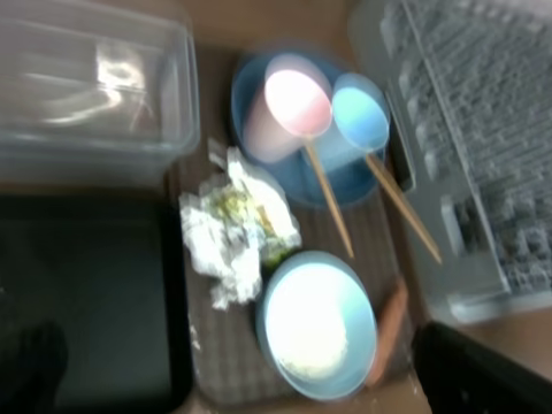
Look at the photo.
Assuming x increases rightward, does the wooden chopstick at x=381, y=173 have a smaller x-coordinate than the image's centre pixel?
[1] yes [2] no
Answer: [2]
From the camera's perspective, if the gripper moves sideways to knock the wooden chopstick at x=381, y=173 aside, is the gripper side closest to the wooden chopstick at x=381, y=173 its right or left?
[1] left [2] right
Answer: [2]
